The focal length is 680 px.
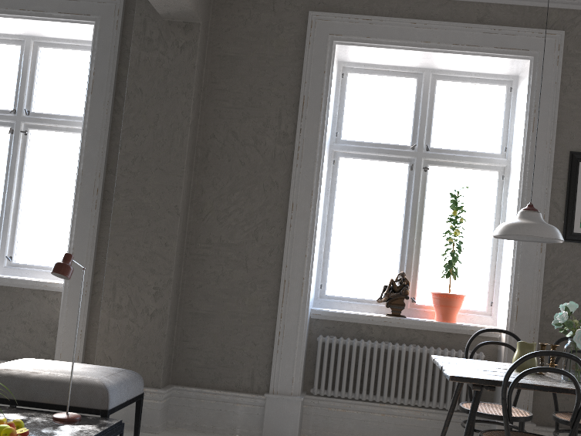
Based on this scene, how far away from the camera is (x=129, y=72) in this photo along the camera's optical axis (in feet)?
15.7

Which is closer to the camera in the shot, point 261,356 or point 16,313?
point 261,356

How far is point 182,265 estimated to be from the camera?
4806 millimetres

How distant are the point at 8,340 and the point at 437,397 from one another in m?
3.16

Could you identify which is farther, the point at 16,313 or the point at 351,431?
the point at 16,313

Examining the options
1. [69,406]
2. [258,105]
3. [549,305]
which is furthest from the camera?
[258,105]

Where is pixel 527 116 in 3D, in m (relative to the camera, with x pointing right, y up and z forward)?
(1.62, 0.69, 4.63)

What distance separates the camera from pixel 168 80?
4.74 meters

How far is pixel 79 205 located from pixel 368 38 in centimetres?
233

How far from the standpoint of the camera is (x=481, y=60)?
479 centimetres

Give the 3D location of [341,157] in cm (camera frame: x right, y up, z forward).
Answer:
(38, 45, 516)

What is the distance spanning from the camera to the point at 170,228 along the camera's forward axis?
4.64 meters

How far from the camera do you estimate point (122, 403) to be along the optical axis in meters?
3.86

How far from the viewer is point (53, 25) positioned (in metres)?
5.16

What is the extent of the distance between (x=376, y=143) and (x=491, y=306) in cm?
148

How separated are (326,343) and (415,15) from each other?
2378mm

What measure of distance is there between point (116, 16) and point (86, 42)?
1.82 feet

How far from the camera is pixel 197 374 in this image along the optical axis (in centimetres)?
473

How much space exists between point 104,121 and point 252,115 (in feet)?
3.44

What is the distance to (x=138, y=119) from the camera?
4735mm

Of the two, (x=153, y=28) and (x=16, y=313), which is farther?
(x=16, y=313)

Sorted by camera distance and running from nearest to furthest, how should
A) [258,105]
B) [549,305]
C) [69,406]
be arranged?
[69,406] < [549,305] < [258,105]

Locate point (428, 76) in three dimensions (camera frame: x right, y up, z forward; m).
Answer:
(1.03, 1.05, 5.11)
